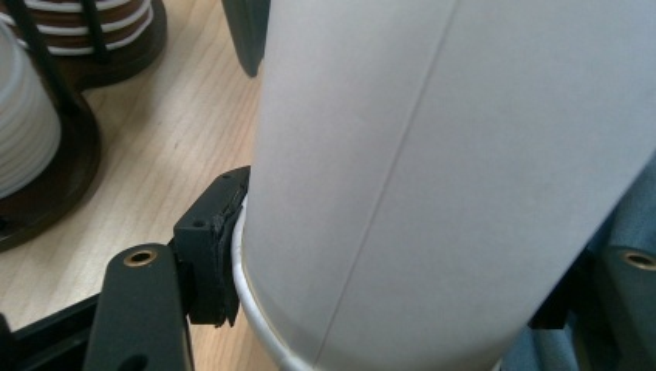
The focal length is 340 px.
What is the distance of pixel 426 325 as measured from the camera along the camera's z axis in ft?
0.197

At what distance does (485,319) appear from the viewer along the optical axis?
60 mm

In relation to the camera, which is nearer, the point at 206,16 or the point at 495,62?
the point at 495,62

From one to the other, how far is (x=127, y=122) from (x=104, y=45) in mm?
42

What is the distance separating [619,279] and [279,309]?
64mm

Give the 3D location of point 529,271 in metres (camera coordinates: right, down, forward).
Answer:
(0.034, 0.014, 0.056)

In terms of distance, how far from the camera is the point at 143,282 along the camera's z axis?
62mm

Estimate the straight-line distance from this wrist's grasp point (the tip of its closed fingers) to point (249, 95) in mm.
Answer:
149

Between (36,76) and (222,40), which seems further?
(222,40)

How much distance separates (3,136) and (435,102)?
0.530ft

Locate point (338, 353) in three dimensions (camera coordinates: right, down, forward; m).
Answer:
(0.002, 0.033, 0.066)

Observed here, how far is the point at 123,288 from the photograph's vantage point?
0.198ft

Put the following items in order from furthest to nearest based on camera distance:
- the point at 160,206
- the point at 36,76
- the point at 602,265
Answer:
1. the point at 160,206
2. the point at 36,76
3. the point at 602,265

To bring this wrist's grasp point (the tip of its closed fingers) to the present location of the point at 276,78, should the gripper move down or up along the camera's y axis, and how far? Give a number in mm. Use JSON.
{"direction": "up", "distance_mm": 21}

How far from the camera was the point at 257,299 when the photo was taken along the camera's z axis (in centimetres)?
7.2

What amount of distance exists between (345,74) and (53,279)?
0.558 feet

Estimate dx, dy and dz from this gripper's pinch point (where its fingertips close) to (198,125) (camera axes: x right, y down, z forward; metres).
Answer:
(-0.090, -0.039, 0.095)

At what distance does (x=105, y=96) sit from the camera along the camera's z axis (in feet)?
0.638

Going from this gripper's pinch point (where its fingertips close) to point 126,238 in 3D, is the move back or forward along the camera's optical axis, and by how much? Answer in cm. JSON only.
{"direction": "forward", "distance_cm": 5.4}

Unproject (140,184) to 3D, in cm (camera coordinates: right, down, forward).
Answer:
(-10.1, 0.0, 17.9)

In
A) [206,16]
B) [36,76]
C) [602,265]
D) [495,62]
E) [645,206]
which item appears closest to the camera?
[495,62]

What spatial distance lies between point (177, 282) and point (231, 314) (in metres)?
0.024

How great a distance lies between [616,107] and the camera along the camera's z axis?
4.4 cm

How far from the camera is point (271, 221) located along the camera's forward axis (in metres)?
0.064

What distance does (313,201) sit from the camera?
0.185ft

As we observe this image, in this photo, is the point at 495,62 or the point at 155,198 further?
the point at 155,198
